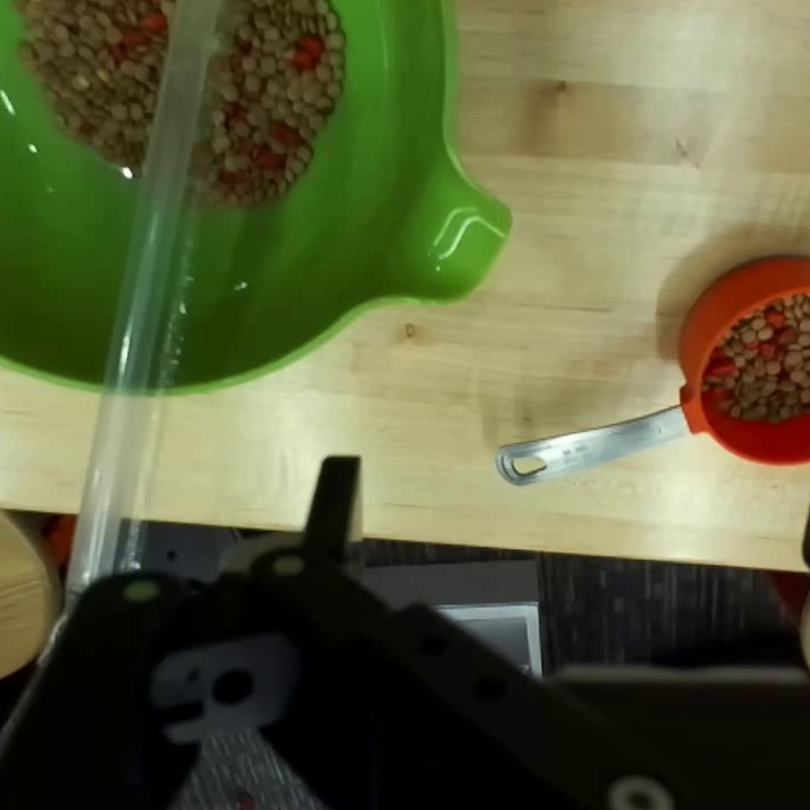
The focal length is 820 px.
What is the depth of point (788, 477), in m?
0.36
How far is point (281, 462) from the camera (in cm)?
37.1
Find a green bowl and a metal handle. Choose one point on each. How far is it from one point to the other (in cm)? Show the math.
Green bowl: pixel (384, 232), depth: about 24.6 cm
Metal handle: pixel (558, 462), depth: about 32.5 cm
Offset across the image: about 9.8 cm
Depth offset = 32.5 - 24.6 = 7.9 cm
Total distance = sqrt(offset across the image^2 + depth offset^2) = sqrt(9.8^2 + 7.9^2) = 12.6 cm
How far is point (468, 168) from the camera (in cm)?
29.8
